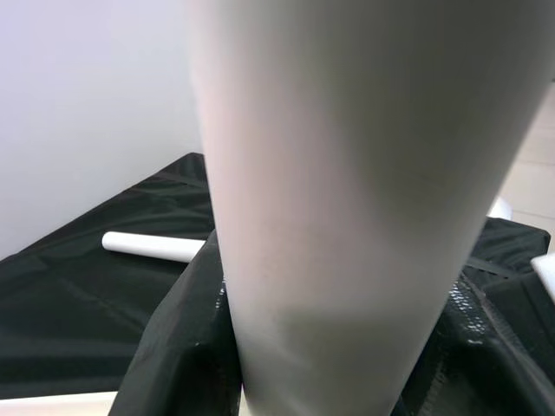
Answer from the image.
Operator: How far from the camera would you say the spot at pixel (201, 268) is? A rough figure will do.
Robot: 7 centimetres
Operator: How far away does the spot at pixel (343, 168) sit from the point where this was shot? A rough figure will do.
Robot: 5 centimetres
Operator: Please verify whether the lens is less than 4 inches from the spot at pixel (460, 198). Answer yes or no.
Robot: yes
